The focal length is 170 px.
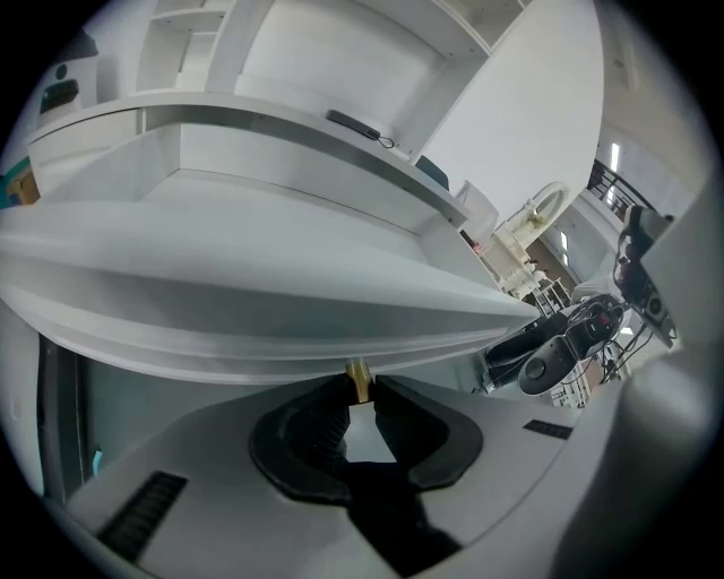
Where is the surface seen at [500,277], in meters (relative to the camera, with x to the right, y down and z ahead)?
(1.053, -0.078, 1.090)

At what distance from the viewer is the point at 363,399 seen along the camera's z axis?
0.095 metres

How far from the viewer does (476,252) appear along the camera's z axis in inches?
44.39

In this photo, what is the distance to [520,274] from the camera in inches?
40.08

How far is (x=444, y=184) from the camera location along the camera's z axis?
2.726ft

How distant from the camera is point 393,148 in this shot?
1.592 feet

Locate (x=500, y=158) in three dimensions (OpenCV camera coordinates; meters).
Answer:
(0.845, -0.792, 0.716)

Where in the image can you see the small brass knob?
[358, 377]

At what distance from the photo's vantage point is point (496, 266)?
114.0 centimetres

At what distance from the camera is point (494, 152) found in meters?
0.683

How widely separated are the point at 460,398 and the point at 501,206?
5.220 feet

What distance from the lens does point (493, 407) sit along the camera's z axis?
49 millimetres
